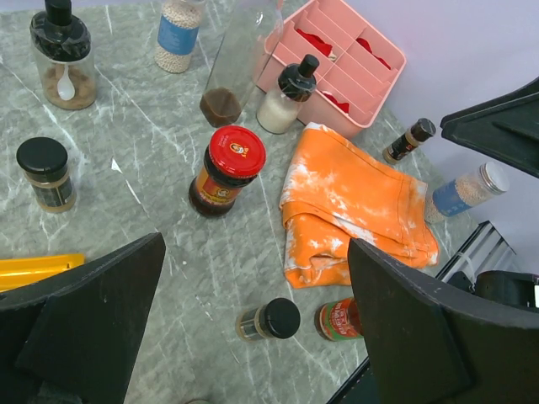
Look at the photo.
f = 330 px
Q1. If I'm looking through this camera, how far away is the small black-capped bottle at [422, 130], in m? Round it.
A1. It's 0.60m away.

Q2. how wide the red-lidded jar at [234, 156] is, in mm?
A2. 57mm

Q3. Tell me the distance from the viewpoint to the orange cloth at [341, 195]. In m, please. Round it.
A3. 0.54m.

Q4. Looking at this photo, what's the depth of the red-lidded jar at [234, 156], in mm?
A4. Somewhere near 362mm.

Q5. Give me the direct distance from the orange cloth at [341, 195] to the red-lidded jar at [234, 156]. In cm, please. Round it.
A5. 24cm or so.

